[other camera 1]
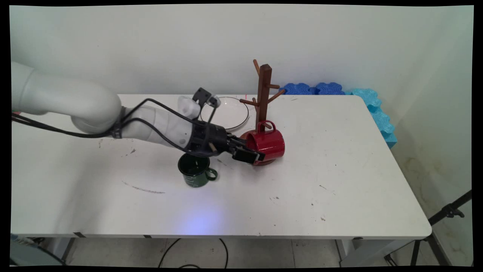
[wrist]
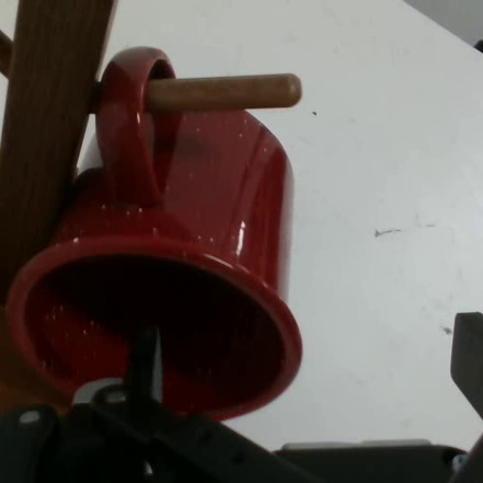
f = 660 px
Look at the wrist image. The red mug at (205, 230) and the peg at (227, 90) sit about four centimetres from each other.
